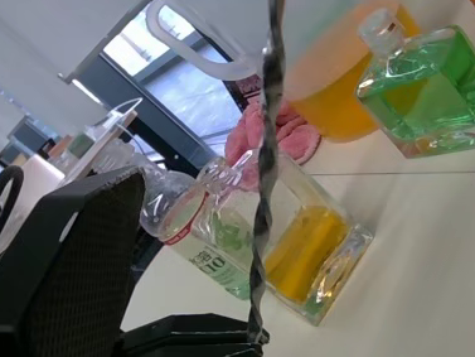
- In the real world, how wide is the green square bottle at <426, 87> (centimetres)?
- 9.3 centimetres
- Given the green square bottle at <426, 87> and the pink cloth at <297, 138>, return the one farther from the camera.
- the pink cloth
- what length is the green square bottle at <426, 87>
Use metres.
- 0.133 metres
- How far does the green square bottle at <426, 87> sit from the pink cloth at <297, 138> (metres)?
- 0.256 metres
